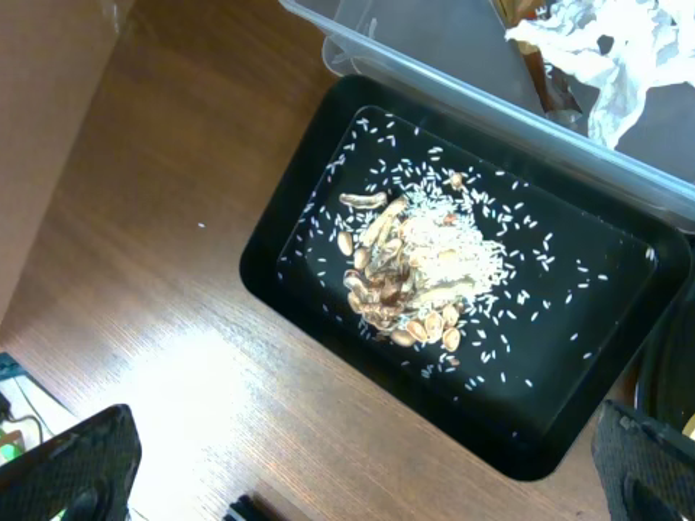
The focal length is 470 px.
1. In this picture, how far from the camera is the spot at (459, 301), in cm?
34.9 centimetres
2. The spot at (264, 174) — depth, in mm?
424 millimetres
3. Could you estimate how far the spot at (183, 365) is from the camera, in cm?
45.3 centimetres
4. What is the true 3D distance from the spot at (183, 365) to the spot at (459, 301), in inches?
10.6 inches
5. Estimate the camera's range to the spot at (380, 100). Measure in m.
0.373 metres
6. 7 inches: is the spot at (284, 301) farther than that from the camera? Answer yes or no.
yes
